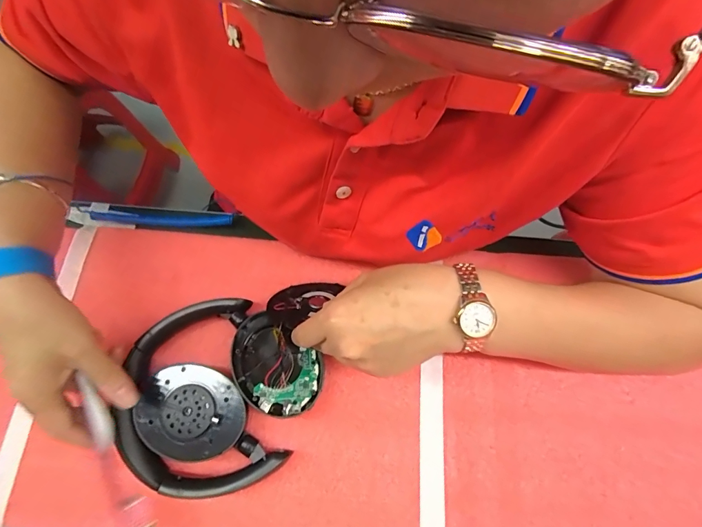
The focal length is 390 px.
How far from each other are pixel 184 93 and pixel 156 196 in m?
1.040

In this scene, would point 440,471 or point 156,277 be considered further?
point 156,277

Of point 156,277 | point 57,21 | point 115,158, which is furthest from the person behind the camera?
point 115,158

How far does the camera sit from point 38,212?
1.002 feet

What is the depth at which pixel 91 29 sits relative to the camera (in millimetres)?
263

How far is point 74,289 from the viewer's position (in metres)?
0.376

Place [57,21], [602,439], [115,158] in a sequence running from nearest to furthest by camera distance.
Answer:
[57,21]
[602,439]
[115,158]

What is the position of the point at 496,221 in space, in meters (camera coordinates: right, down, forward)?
(0.110, -0.032, 0.294)

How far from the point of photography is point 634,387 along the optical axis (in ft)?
1.127

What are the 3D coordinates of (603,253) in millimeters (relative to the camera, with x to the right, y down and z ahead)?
(182, -7, 281)

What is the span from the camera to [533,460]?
0.323m

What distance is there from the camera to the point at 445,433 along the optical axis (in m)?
0.330

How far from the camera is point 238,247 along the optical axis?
39.4 cm

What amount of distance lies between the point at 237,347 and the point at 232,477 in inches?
3.88

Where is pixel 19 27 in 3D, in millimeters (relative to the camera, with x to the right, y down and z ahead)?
(-246, -175, 291)

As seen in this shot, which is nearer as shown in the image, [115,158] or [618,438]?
[618,438]

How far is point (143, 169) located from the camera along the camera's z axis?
1137 millimetres

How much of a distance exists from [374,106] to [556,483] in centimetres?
32.3

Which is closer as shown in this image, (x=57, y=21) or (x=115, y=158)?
(x=57, y=21)

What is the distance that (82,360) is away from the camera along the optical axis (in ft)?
0.894

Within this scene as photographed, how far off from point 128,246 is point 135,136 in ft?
2.898

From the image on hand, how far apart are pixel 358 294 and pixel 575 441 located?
23.6 centimetres

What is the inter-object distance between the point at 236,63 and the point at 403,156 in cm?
11.8
